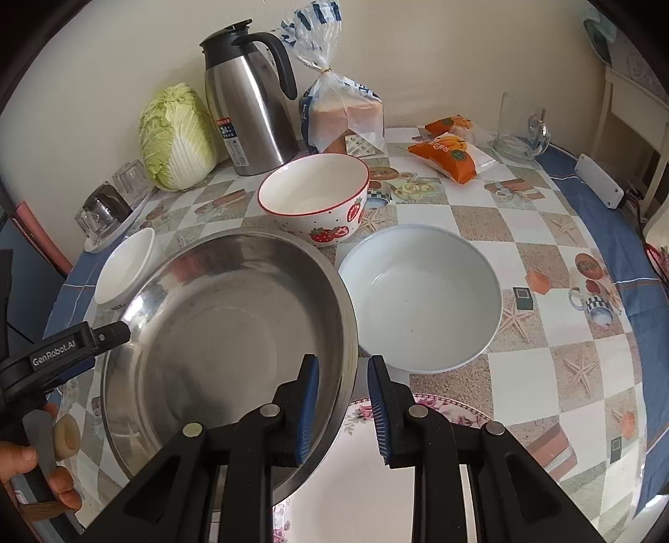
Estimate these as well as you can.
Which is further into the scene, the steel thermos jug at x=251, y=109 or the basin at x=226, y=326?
The more distant is the steel thermos jug.

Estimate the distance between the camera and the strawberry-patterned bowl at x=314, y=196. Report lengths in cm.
Close to 30.3 centimetres.

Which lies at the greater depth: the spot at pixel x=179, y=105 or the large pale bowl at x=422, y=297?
My answer is the spot at pixel x=179, y=105.

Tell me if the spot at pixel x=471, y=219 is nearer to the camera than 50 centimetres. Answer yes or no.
Yes.

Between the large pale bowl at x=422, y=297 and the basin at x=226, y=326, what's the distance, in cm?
The distance is about 16.3 centimetres.

